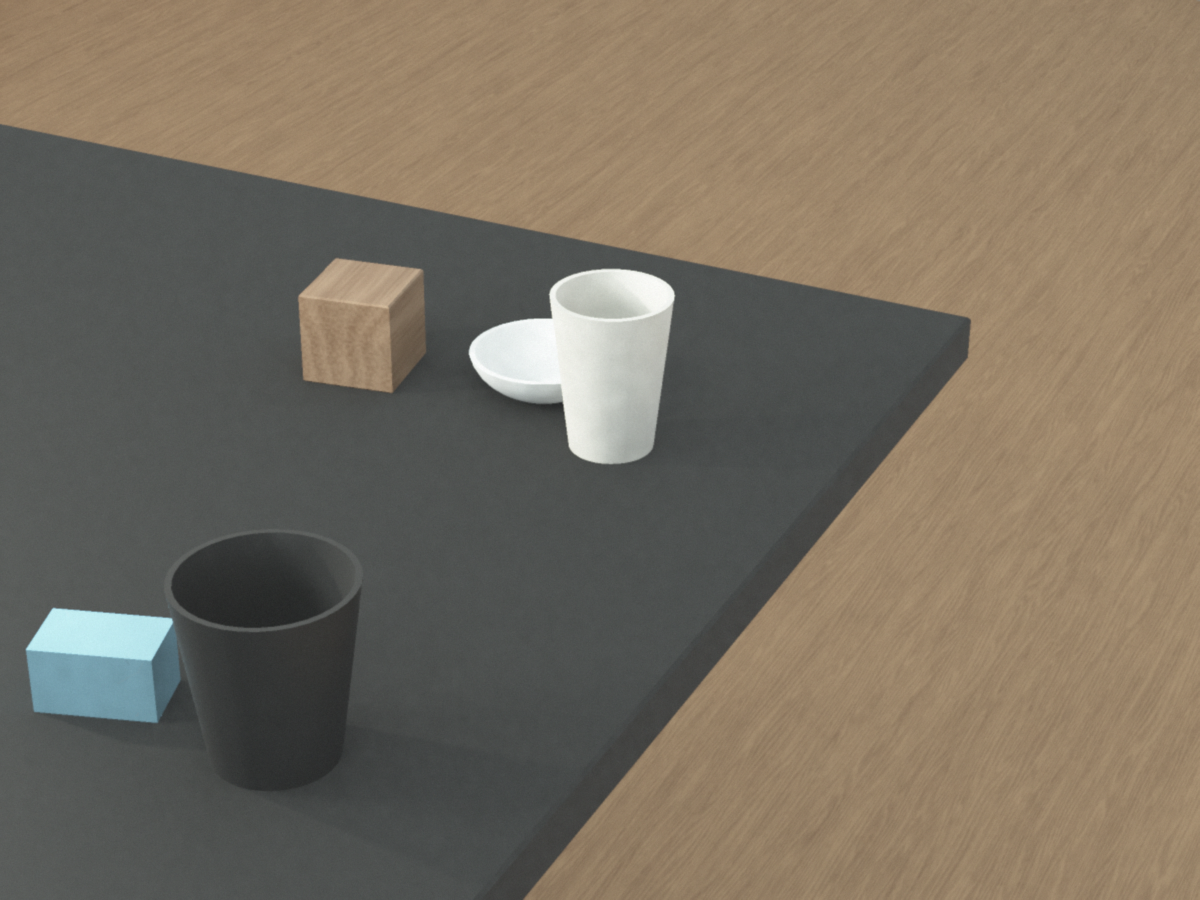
(1) Depth reading at the cube at (362,325) in m? Number only.
Solution: 1.39
(2) If I'm looking through this camera, how far away is the block at (103,665) in m? Number only.
Solution: 1.10
(3) what depth is the cup at (611,360) at
In m, please. Number only.
Solution: 1.29
(4) Can you tell if the spot at (1001,41) is closer to the camera than the spot at (107,469)? True or false?
Solution: False
(5) What's the camera's distance to the spot at (1065,276) in m? Number only.
Solution: 3.39
(6) between the spot at (337,739) and the spot at (353,263) which is further from camera
Solution: spot at (353,263)
(7) How far into the scene is the spot at (1053,636), counting from the camera in m? Number only.
Solution: 2.57
(8) Tell me how far into the scene the spot at (319,277) sits, measured from the camera. In m, please. Number only.
Solution: 1.41
